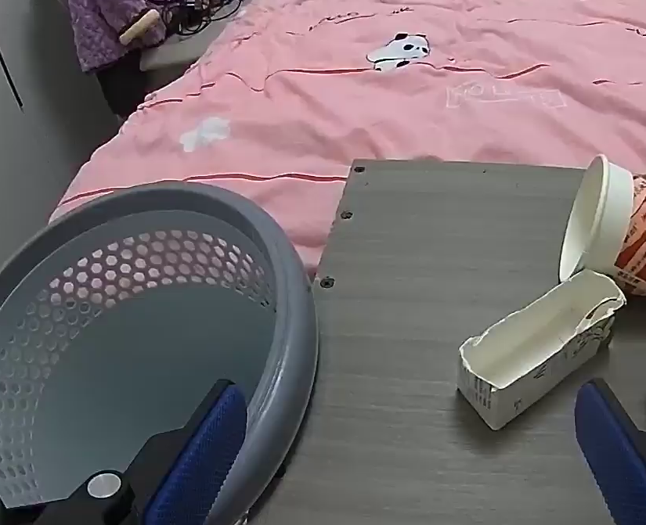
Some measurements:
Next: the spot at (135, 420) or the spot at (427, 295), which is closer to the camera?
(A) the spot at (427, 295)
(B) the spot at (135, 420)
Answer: (A) the spot at (427, 295)
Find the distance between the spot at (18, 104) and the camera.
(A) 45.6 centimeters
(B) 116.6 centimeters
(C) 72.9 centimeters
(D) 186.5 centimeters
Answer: (B) 116.6 centimeters
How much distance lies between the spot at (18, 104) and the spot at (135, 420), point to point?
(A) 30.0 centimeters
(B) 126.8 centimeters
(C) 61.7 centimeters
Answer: (B) 126.8 centimeters
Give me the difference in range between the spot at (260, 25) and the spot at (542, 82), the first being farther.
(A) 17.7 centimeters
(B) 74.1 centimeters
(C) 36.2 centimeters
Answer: (C) 36.2 centimeters
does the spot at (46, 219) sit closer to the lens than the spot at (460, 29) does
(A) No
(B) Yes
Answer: (A) No
